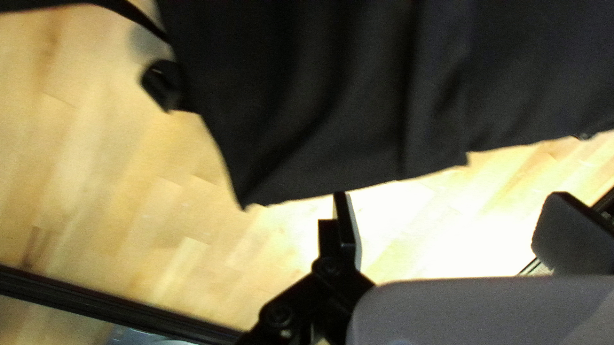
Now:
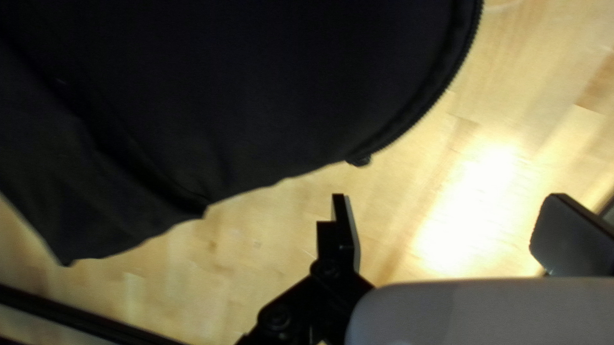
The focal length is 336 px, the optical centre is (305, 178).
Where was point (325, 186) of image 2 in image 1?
hidden
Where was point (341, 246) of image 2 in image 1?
on the gripper
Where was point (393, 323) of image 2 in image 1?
on the gripper
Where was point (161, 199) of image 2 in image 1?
[454, 142]
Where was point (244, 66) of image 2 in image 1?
[586, 45]
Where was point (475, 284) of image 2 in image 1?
on the gripper
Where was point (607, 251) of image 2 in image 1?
on the gripper
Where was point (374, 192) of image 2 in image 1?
[473, 172]
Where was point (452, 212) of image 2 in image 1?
[516, 194]
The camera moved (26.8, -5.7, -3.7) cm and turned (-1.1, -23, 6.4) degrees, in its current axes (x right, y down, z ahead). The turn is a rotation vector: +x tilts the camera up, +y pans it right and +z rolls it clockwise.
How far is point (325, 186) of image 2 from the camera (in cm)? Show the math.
Same point in image 1: hidden, so can't triangulate
Estimated depth ≈ 32.9 cm
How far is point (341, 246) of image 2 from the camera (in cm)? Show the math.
Same point in image 1: it moves with the camera, so can't triangulate
Estimated depth ≈ 11.0 cm
